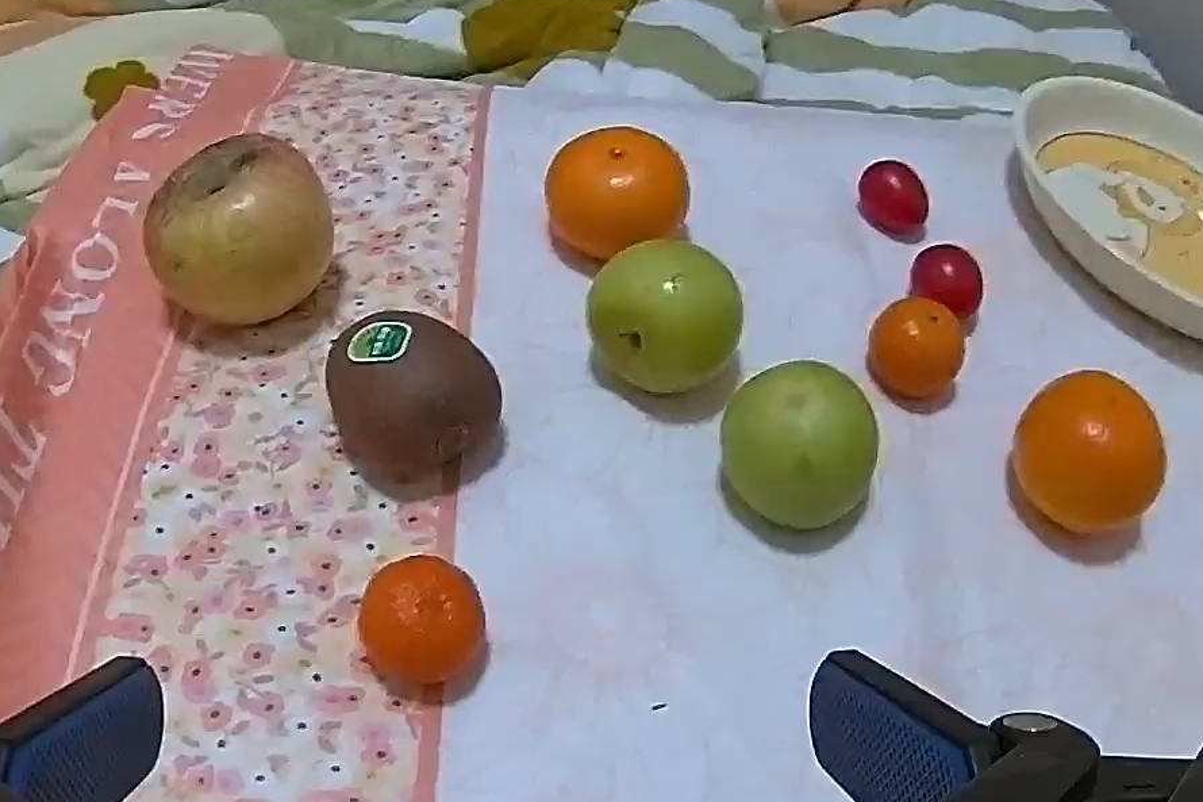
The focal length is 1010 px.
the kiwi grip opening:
53 millimeters
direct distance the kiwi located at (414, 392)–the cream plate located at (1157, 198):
425 millimeters
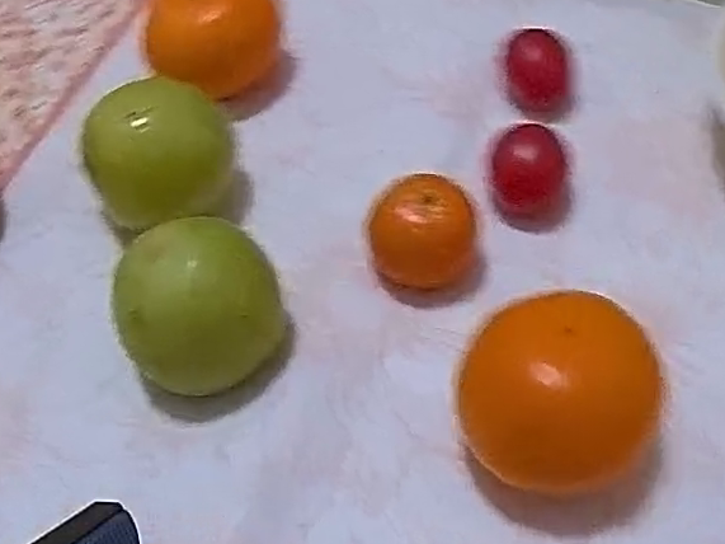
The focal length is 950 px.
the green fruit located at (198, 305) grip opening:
50 millimeters
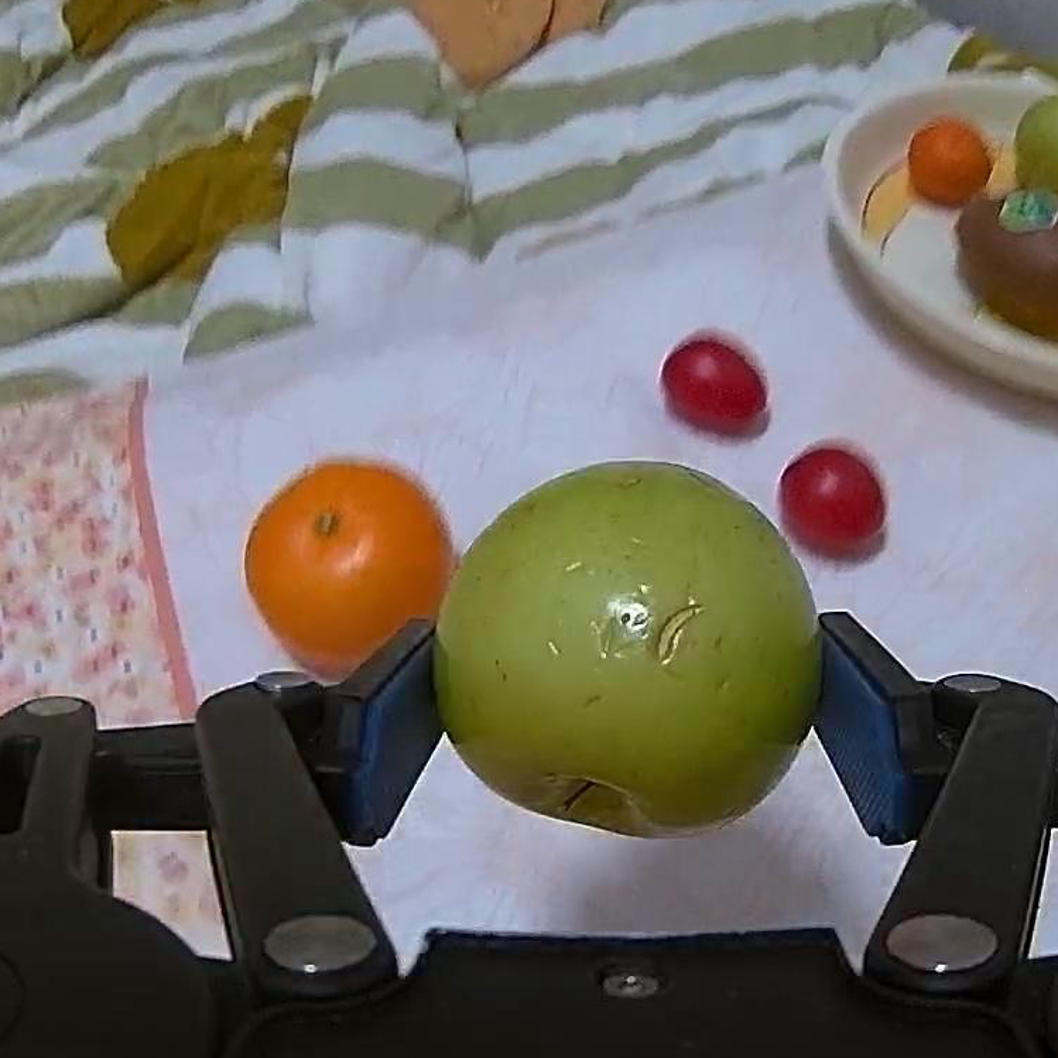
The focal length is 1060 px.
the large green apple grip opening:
49 millimeters
